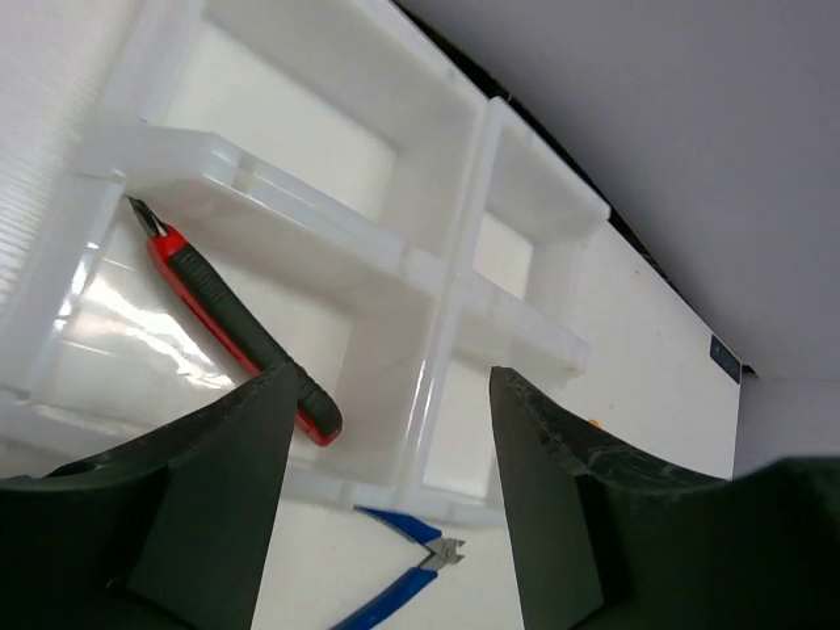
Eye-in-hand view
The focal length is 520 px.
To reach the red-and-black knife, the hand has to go left.
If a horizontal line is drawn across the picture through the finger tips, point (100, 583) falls below it.
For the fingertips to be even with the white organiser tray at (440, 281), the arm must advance 11 cm.
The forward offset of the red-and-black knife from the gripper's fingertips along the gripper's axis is 7 cm.
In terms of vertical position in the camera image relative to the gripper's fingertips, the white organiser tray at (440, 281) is further up.
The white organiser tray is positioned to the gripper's right.
